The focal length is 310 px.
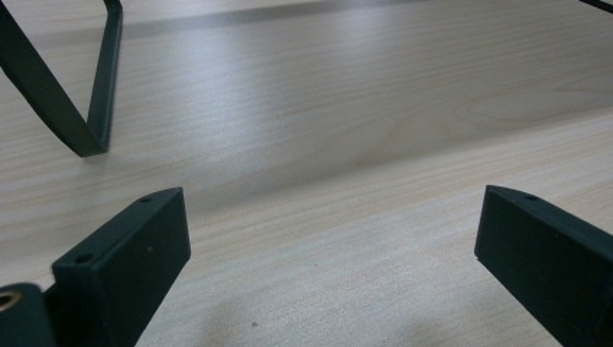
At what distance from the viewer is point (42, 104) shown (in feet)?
0.405

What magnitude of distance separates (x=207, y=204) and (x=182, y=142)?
0.142ft

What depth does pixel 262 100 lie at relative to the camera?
18.3cm

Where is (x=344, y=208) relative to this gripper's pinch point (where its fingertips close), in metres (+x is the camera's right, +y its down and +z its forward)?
(0.006, 0.007, 0.019)

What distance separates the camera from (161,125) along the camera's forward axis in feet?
0.545

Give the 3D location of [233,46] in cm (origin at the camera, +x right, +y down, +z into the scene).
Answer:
(-5.3, -9.1, 22.5)

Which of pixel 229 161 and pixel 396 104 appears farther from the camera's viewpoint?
pixel 396 104

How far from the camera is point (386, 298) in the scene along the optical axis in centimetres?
10.8

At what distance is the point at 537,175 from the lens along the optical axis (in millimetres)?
147

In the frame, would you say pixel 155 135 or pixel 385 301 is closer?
pixel 385 301

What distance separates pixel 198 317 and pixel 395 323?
0.211ft

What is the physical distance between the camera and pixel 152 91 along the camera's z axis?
7.32 inches

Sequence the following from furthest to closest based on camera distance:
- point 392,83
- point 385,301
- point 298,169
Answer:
point 392,83 > point 298,169 > point 385,301

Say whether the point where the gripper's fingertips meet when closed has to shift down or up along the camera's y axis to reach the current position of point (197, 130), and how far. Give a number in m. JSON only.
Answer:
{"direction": "up", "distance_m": 0.030}

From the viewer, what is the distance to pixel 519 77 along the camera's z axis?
0.206 m

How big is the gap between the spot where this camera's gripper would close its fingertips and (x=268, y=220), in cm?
3.1

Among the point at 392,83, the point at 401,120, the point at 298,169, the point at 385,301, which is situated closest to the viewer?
the point at 385,301

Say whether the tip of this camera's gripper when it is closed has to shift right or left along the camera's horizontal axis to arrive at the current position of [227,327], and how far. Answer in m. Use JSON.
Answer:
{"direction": "left", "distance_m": 0.035}

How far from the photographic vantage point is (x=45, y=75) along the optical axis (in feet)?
0.395

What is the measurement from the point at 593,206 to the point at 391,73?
127 mm

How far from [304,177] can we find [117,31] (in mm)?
195

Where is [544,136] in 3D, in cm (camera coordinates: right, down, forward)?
(12.7, -2.0, 16.7)

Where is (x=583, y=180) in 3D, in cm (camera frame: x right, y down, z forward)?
(13.0, 0.3, 14.6)

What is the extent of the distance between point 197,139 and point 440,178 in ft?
0.393

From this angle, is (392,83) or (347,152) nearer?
(347,152)

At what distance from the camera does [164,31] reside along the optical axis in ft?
0.788
